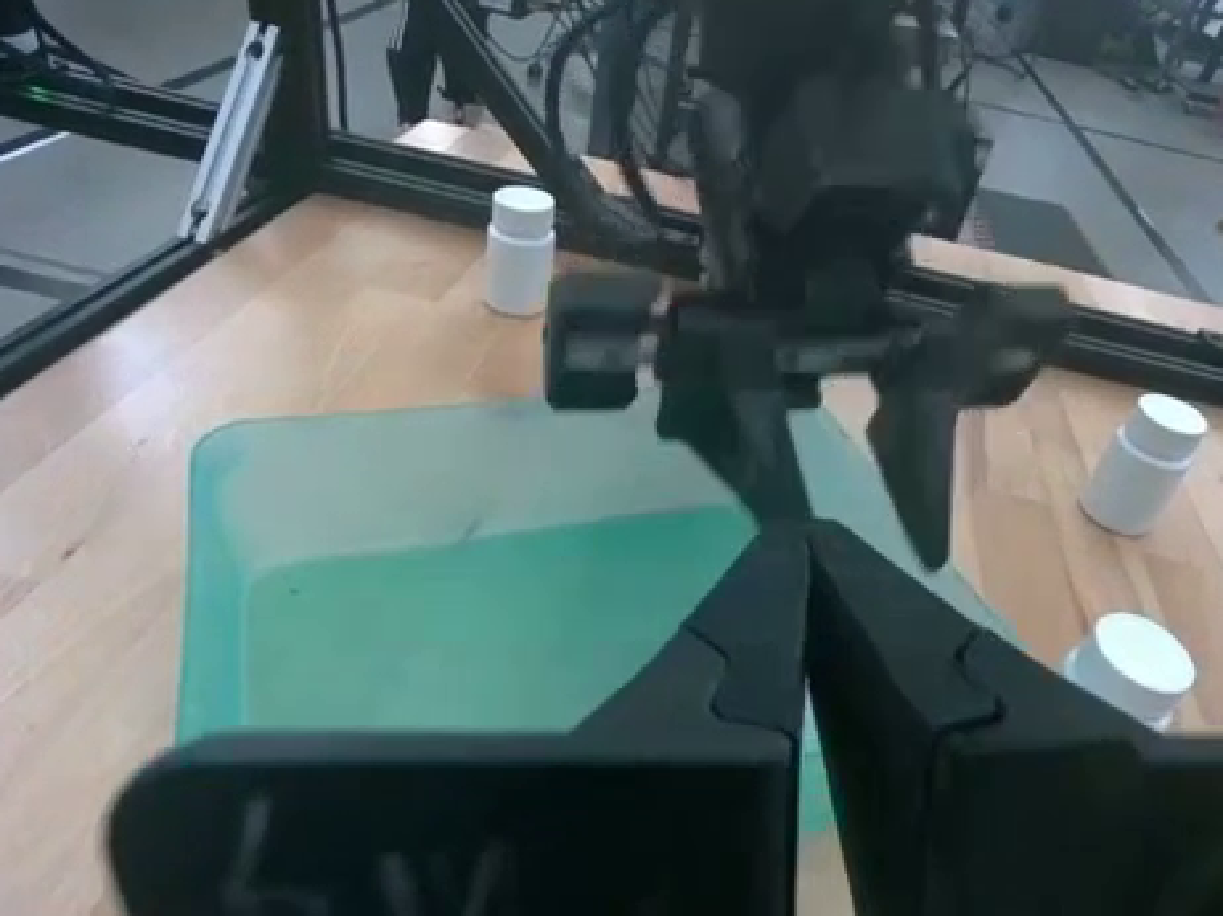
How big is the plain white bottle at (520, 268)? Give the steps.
Real span: about 7.6 cm
Edge pixels: (518, 316), (524, 189)
Span in pixels = sqrt((524 - 518)^2 + (316 - 189)^2) = 127 px
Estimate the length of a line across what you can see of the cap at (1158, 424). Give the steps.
Real span: about 3.5 cm
Edge pixels: (1134, 412), (1197, 444)
Span in pixels = sqrt((1197 - 1134)^2 + (444 - 412)^2) = 71 px
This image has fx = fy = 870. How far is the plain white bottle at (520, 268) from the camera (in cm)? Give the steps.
Depth = focal length * real span / span in pixels = 870 * 7.6 / 127 = 52.1 cm
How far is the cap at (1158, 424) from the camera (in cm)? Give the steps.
Depth = focal length * real span / span in pixels = 870 * 3.5 / 71 = 42.9 cm
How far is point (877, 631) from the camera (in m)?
0.079
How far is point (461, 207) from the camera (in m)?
0.619
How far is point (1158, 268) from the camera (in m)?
3.188
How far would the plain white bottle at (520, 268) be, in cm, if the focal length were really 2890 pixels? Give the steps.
Depth = focal length * real span / span in pixels = 2890 * 7.6 / 127 = 172.9 cm
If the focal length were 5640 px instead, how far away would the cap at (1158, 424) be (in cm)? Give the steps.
Depth = focal length * real span / span in pixels = 5640 * 3.5 / 71 = 278.0 cm
